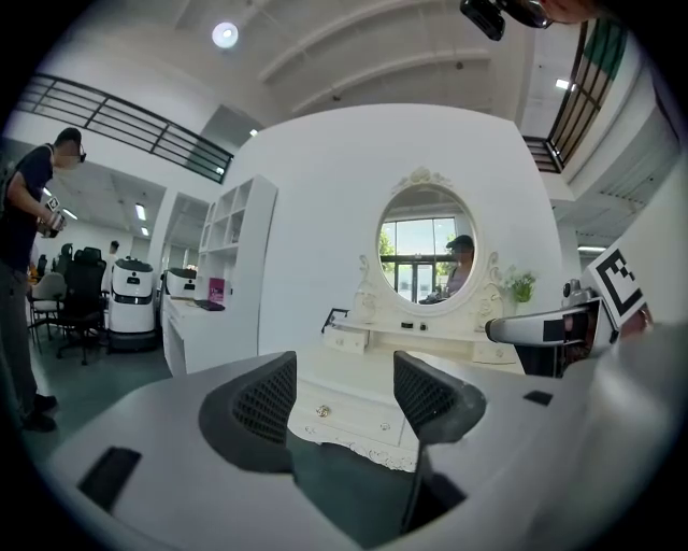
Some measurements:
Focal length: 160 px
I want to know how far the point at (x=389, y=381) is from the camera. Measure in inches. About 13.9 inches.
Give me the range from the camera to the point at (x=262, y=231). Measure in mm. About 1269 millimeters.
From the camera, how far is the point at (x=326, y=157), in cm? About 113.8 centimeters.
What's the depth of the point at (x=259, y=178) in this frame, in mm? About 1196 millimeters.
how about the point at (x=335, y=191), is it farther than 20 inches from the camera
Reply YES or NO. YES.
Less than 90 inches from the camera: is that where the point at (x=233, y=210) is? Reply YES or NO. YES.
